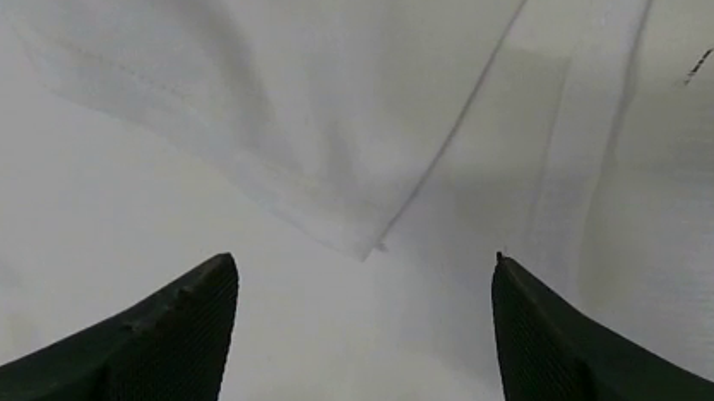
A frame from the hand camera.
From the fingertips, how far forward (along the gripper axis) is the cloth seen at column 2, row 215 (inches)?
2.9 inches

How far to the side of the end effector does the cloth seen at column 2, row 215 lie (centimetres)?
14.2 centimetres to the left

